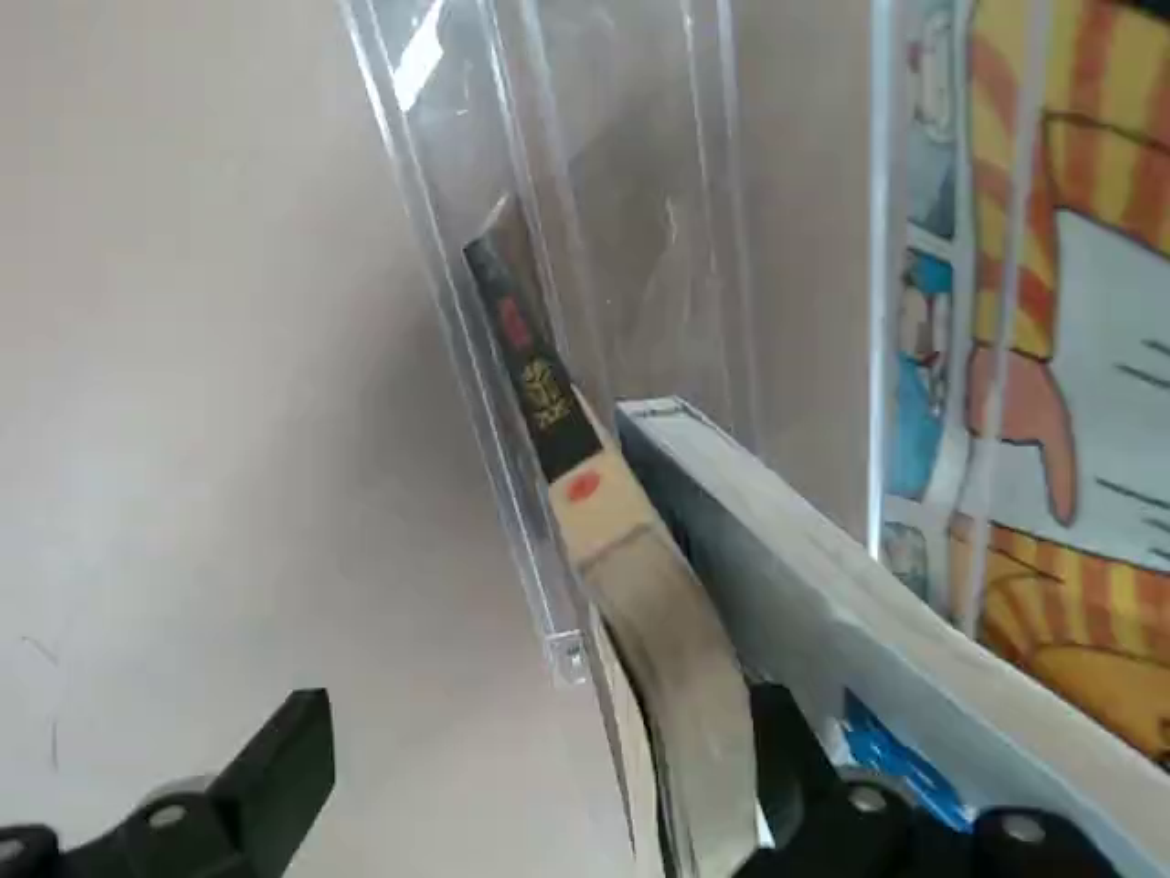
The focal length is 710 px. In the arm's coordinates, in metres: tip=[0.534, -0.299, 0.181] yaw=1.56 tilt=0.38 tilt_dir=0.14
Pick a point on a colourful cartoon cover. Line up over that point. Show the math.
Colourful cartoon cover: at (1053, 547)
Going straight down, the gripper lands at: (543, 381)
Gap right in the image ≈ 0.074 m
Gap up in the image ≈ 0.060 m, after correcting for the viewing angle (in raw pixels, the point is below the landing spot)
Image right, in the arm's axes = (cos(yaw), sin(yaw)) = (cos(1.56), sin(1.56)) = (0.011, 1.000)
Image up, in the arm's axes = (-sin(yaw), cos(yaw)) = (-1.000, 0.011)
Move = gap right · image right + gap up · image up = 0.074 · (0.011, 1.000) + 0.060 · (-1.000, 0.011) = (-0.059, 0.075) m
New position = tip + move = (0.534, -0.299) + (-0.059, 0.075) = (0.475, -0.224) m
Distance to move = √((-0.059)² + 0.075²) = 0.095 m
Lined up to begin with (within 0.02 m)? 0.095 ≥ 0.02, so no
